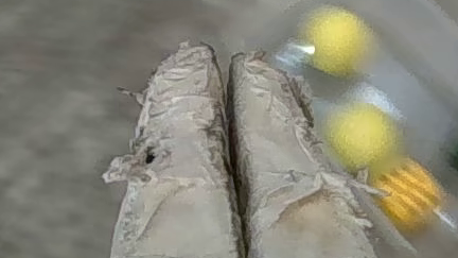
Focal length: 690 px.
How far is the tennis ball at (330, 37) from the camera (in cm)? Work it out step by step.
Actual span ≈ 7.0 cm
Edges: (303, 22), (365, 58)
Span in the image = √((365 − 303)² + (58 − 22)²) = 72 px
Depth = focal length × actual span ÷ span in the image = 690 × 7.0 ÷ 72 = 67.1 cm
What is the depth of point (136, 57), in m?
0.738
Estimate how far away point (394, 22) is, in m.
0.703
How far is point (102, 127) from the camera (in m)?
0.716
